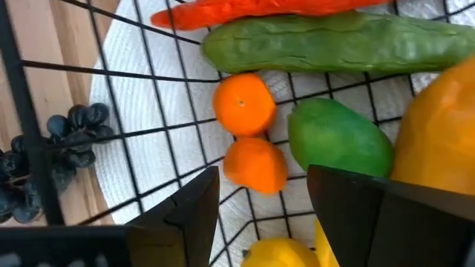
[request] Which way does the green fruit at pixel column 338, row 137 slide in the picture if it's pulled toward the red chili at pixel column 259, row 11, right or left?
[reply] left
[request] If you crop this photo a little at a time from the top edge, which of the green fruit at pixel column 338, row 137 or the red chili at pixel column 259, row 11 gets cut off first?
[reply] the red chili
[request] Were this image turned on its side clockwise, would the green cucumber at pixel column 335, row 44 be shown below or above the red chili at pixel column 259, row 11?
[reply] below
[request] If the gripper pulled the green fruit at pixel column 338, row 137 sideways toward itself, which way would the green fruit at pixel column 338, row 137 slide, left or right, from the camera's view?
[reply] left
